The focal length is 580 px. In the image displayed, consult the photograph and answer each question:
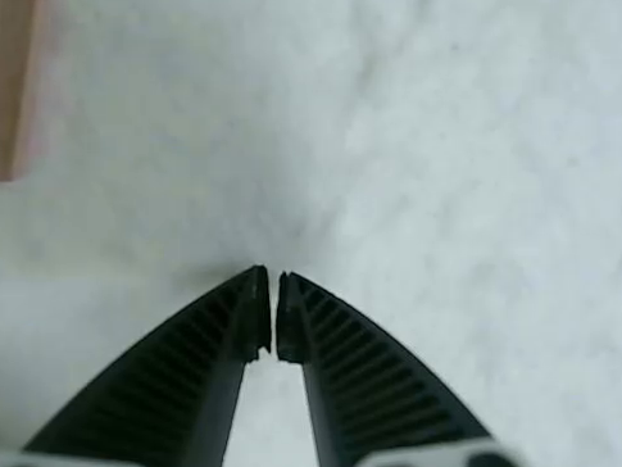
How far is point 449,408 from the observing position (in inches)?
3.45

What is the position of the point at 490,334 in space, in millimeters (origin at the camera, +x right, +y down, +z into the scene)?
(40, 22, 133)

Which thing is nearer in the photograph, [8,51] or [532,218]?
[8,51]

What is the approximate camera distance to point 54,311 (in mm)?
122

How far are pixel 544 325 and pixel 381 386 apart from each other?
5.8 centimetres

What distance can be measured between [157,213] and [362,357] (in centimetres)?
5.1

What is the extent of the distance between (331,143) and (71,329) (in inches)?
2.67

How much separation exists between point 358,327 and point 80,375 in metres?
0.064

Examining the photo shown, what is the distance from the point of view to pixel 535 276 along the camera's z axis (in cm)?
13.0

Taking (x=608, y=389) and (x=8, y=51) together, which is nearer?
(x=8, y=51)

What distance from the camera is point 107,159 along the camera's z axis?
0.114 meters

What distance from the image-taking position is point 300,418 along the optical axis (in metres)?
0.135

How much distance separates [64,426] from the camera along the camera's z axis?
82mm

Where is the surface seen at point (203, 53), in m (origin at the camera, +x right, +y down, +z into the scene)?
(-0.021, -0.035, 0.110)

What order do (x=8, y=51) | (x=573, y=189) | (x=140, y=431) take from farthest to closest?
(x=573, y=189) > (x=8, y=51) > (x=140, y=431)

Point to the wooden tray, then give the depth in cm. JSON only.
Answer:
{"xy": [12, 26], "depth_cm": 10.1}

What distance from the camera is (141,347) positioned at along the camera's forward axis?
99 millimetres

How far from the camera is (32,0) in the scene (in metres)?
0.101
